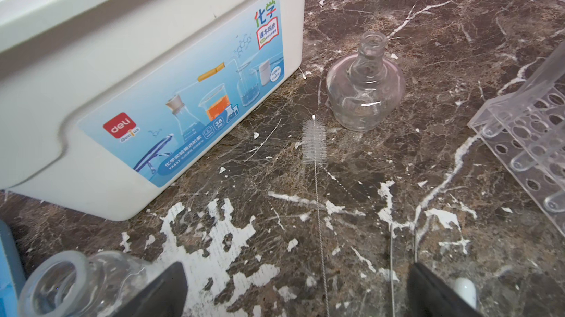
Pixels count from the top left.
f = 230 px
1. Teleop check — nudging the hand 0.07 meters forward, would it still be short of the thin brush at (x=313, y=141)?
Yes
2. Is the white bin at (x=117, y=28) to your left, gripper-wise?
Yes
3. how far till the fingertips are even with the blue label at (x=162, y=122)
0.112 meters
4. In camera terms, does the TCP go up or down to point at the white bin at (x=117, y=28)?
Up
5. Please say if the thin brush at (x=313, y=141) is on the left or right of the tool.
Right
